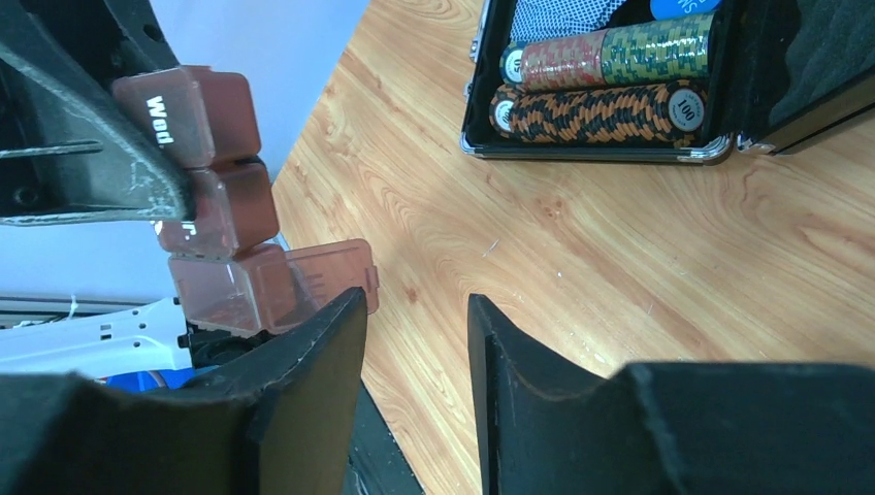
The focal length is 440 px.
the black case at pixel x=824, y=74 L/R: right
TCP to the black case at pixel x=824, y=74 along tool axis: 0.114 meters
